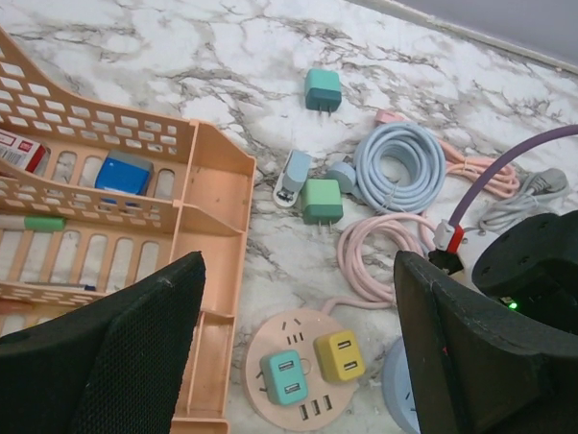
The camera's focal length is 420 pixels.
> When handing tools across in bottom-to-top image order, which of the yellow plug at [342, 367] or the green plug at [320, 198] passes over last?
the green plug
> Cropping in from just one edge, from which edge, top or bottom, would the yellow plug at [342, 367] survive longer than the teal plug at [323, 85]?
top
